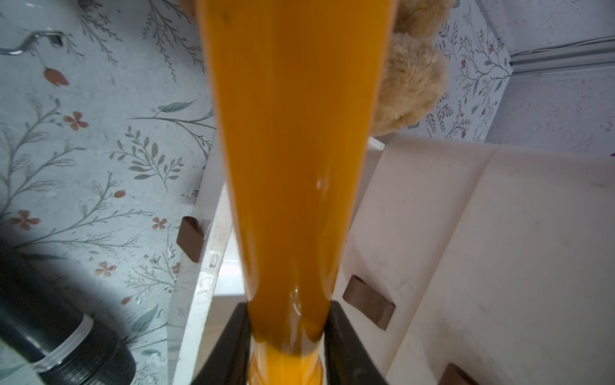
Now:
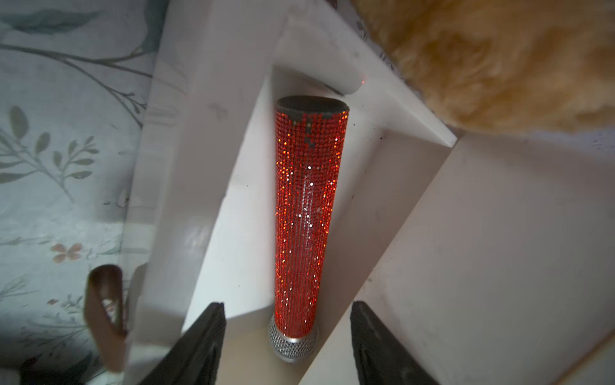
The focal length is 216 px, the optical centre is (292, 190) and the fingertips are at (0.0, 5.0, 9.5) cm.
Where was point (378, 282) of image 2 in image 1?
[350, 242]
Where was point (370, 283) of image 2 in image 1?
[346, 244]
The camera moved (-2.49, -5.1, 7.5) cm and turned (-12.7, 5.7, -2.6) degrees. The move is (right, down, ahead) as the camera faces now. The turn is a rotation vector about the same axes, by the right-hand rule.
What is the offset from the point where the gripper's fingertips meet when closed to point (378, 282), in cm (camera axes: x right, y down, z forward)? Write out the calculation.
In image 1: (350, 242)
Lens distortion: small
Corrected for the turn = (350, 242) rotated by (12.7, -5.7, 2.6) degrees = (325, 195)
Shift in y = 195 - 282 = -87 px
Pixels from centre = 195 - 190 = 5 px
Depth = (focal length * move down - pixels from centre * move ahead) / shift = (216 * (-5.1) - 5 * 7.5) / (-87) = (-1101.6 - 37.5) / (-87) = -1139.1 / (-87) = 13.1 cm
Right of the camera ~ 5.2 cm
Down from the camera ~ 5.3 cm
Offset = (right, down, depth) - fingertips = (5.2, 5.3, 13.1) - (0.0, 5.0, 9.5) = (5.2, 0.3, 3.6) cm
Between the fingers? no
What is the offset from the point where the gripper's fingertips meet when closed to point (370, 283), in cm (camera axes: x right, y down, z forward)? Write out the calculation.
In image 1: (346, 244)
Lens distortion: small
Corrected for the turn = (346, 244) rotated by (12.7, -5.7, 2.6) degrees = (321, 196)
Shift in y = 196 - 283 = -87 px
Pixels from centre = 196 - 190 = 6 px
Depth = (focal length * move down - pixels from centre * move ahead) / shift = (216 * (-5.1) - 6 * 7.5) / (-87) = (-1101.6 - 45) / (-87) = -1146.6 / (-87) = 13.2 cm
Right of the camera ~ 4.7 cm
Down from the camera ~ 5.3 cm
Offset = (right, down, depth) - fingertips = (4.7, 5.3, 13.2) - (0.0, 5.0, 9.5) = (4.7, 0.3, 3.7) cm
Between the fingers? no
